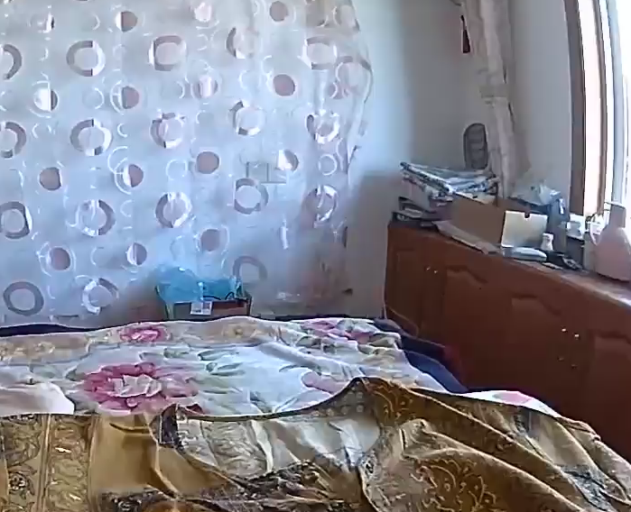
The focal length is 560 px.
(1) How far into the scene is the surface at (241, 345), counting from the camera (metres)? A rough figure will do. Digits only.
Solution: 1.4
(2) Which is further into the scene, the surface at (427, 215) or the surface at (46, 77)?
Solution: surface at (427, 215)
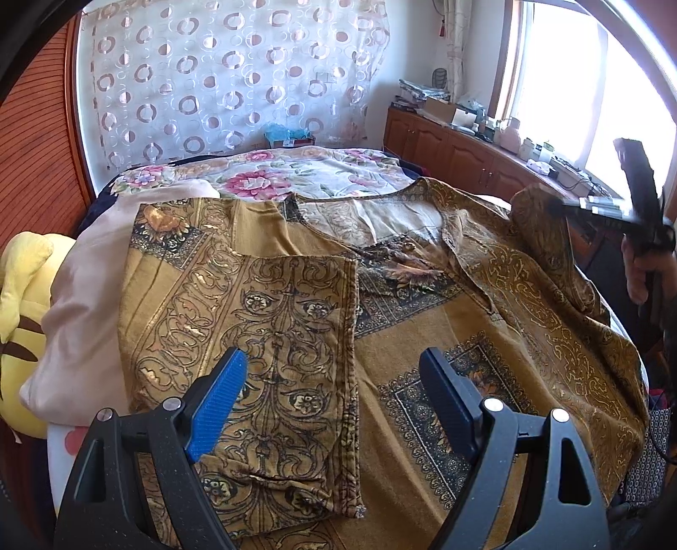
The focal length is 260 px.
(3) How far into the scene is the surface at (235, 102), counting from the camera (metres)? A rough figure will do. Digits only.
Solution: 1.4
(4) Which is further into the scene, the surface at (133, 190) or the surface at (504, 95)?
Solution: surface at (504, 95)
